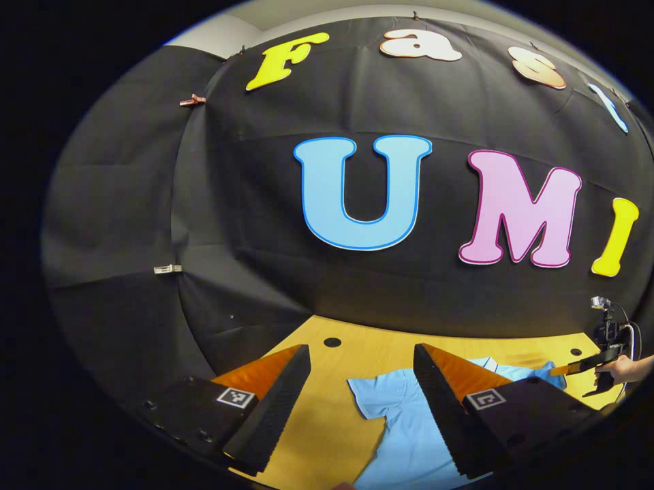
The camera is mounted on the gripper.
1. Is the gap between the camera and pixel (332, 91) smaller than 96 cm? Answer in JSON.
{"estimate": true}
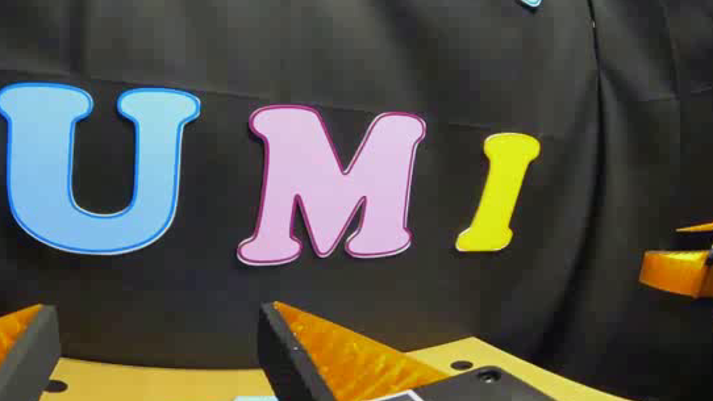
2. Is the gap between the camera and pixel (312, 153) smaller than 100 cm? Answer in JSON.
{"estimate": true}
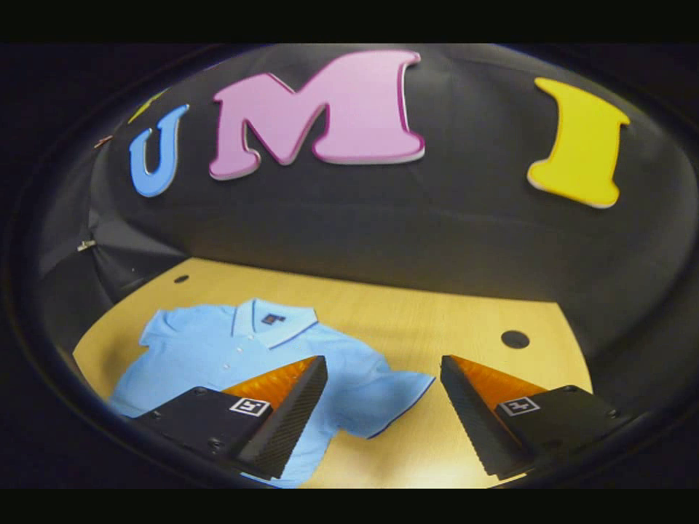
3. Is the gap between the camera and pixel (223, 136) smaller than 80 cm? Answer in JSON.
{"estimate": true}
